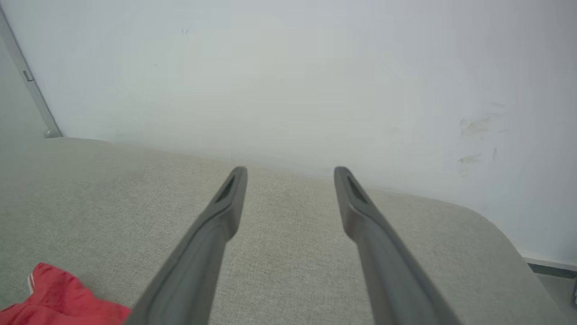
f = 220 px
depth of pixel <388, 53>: 476 millimetres
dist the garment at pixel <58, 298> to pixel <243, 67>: 525 millimetres
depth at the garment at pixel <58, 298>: 216 millimetres
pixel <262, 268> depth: 275 millimetres
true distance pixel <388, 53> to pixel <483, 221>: 389 millimetres
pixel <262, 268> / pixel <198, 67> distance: 530 millimetres
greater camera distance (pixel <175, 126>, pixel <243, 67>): pixel <175, 126>
